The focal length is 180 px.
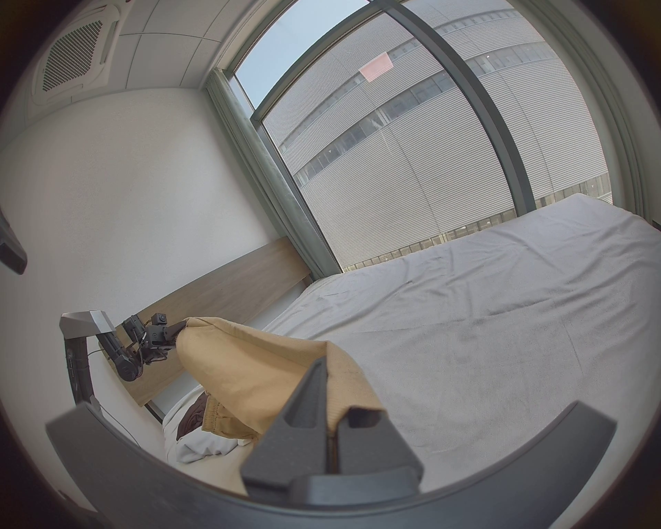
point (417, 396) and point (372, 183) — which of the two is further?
point (372, 183)

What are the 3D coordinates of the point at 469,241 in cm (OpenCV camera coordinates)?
(68.6, -11.6, 73.8)

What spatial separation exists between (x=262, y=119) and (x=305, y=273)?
1538 millimetres

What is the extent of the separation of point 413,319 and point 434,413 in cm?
30.0

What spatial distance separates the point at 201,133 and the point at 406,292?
202.2 centimetres

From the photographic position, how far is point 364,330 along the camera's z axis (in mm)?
578

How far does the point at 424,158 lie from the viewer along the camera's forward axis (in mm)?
923

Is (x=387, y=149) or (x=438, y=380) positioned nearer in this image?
(x=438, y=380)

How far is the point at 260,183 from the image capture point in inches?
54.46

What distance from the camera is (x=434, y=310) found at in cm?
47.9

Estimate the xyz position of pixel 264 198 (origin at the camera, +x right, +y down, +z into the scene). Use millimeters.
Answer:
(-564, -573, 1441)

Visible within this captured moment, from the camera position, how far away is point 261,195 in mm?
1479

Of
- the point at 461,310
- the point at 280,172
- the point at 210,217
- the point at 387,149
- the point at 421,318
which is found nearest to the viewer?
the point at 461,310

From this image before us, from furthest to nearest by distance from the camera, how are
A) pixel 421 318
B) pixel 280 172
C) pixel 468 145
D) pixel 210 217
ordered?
pixel 280 172, pixel 210 217, pixel 468 145, pixel 421 318

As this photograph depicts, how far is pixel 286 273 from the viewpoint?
1.40 m

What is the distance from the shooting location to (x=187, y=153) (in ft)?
3.47

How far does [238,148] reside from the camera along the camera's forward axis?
4.360ft

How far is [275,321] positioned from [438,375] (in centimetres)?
98.1

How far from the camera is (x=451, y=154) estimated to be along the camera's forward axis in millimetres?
830

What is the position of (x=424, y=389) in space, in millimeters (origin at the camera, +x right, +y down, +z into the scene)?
(187, 246, 282)

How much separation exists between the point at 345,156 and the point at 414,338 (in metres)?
1.23

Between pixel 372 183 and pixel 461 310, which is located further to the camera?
pixel 372 183

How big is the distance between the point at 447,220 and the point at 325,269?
976 mm
